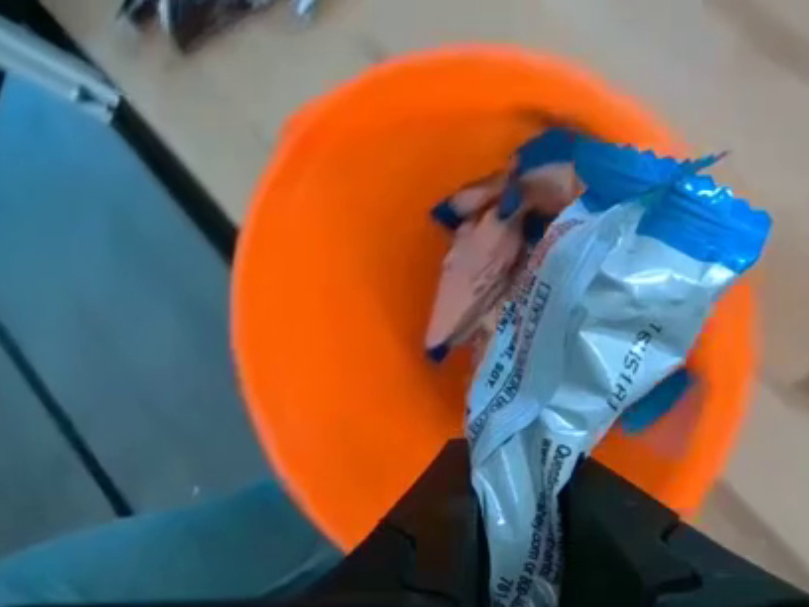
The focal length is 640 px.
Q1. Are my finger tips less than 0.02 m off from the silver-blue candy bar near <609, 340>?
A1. No.

